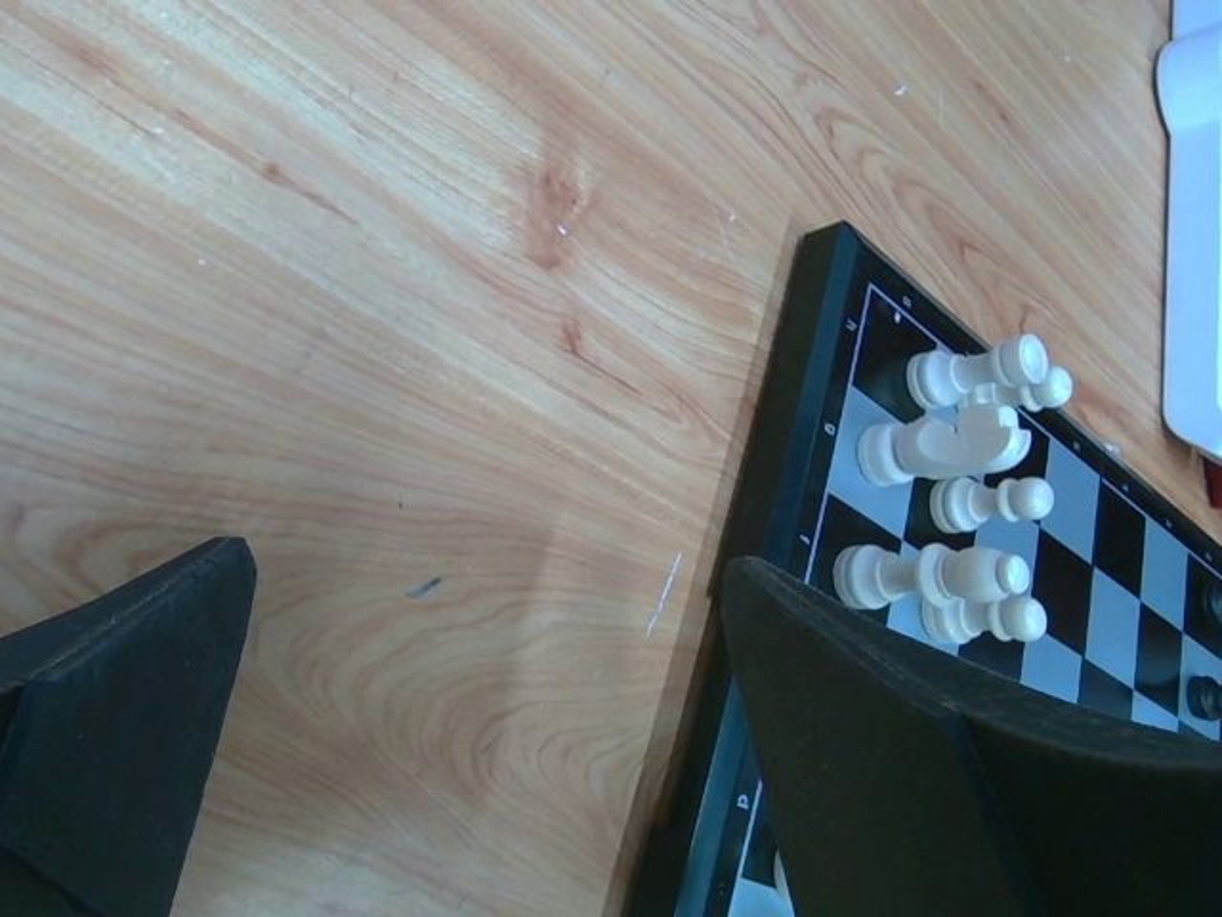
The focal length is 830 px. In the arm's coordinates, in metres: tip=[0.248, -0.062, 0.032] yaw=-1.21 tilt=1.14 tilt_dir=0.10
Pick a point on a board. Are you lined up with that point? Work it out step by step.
Board: at (1123, 558)
Going straight down, the gripper lands at: (424, 576)
Offset right in the image ≈ 0.255 m
Offset up in the image ≈ 0.017 m
Image right, in the arm's axes = (cos(yaw), sin(yaw)) = (cos(-1.21), sin(-1.21)) = (0.353, -0.936)
Image up, in the arm's axes = (-sin(yaw), cos(yaw)) = (0.936, 0.353)
Move = offset right * image right + offset up * image up = 0.255 * (0.353, -0.936) + 0.017 * (0.936, 0.353) = (0.106, -0.233) m
Goal = tip + move = (0.248, -0.062) + (0.106, -0.233) = (0.354, -0.295) m
Length of the move = sqrt(0.106^2 + (-0.233)^2) = 0.256 m
Lined up (within 0.02 m)? 0.256 >= 0.02, so no
